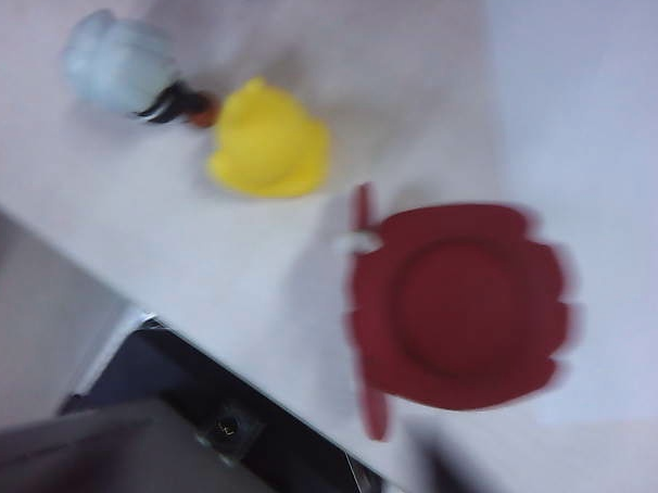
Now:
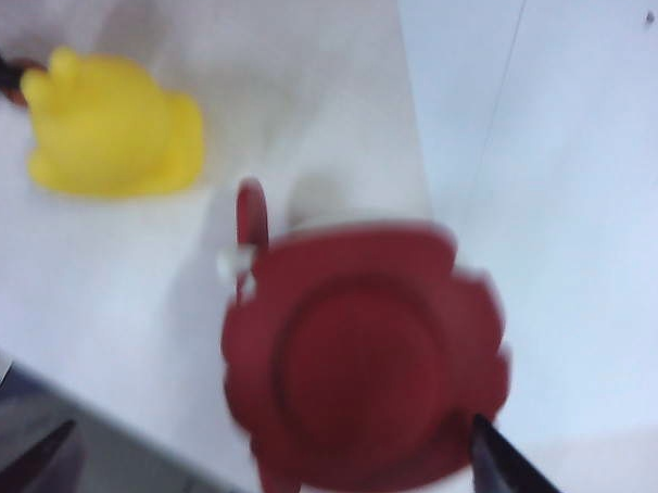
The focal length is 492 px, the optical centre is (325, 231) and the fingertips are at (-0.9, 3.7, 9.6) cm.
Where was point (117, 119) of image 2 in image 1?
[279, 131]
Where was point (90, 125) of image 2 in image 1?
[261, 134]
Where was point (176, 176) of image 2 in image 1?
[304, 182]
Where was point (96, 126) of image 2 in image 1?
[265, 135]
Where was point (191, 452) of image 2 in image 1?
[297, 403]
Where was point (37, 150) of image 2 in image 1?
[218, 152]
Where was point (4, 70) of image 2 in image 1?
[195, 96]
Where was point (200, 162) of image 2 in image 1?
[322, 173]
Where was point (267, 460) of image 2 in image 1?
[376, 376]
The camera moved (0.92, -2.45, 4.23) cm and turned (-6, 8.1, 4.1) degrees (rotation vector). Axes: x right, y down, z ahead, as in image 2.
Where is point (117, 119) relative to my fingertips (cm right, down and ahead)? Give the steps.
Same point in image 1: (279, 131)
Lens distortion: small
Corrected for the turn = (279, 131) rotated by (6, -8.1, -4.1) degrees = (196, 79)
Shift in x = 196 - 117 = 79 px
Pixels from centre = 196 - 325 = -129 px
Depth = (focal length * move right - pixels from centre * move ahead) / shift = (492 * 0.92 - (-129) * 4.23) / 79 = (452.64 - (-545.67)) / 79 = 998.31 / 79 = 12.6 cm
Right of the camera = (x - centre x) * depth / focal length = (117 - 325) * 12.6 / 492 = -5.3 cm
Down from the camera = (y - centre y) * depth / focal length = (119 - 231) * 12.6 / 492 = -2.9 cm
From the fingertips = (right, down, depth) - fingertips = (-5.3, -2.9, 12.6) - (-0.9, 3.7, 9.6) = (-4.4, -6.6, 3.0) cm
Would the fingertips close on that exact spot? no
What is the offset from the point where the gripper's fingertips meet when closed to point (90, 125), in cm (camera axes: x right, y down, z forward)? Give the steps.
Same point in image 1: (261, 134)
Lens distortion: small
Corrected for the turn = (261, 134) rotated by (6, -8.1, -4.1) degrees = (177, 83)
Shift in x = 177 - 90 = 87 px
Pixels from centre = 177 - 325 = -148 px
Depth = (focal length * move right - pixels from centre * move ahead) / shift = (492 * 0.92 - (-148) * 4.23) / 87 = (452.64 - (-626.04)) / 87 = 1078.68 / 87 = 12.4 cm
Right of the camera = (x - centre x) * depth / focal length = (90 - 325) * 12.4 / 492 = -5.9 cm
Down from the camera = (y - centre y) * depth / focal length = (125 - 231) * 12.4 / 492 = -2.7 cm
From the fingertips = (right, down, depth) - fingertips = (-5.9, -2.7, 12.4) - (-0.9, 3.7, 9.6) = (-5.0, -6.4, 2.8) cm
Would the fingertips close on that exact spot? no
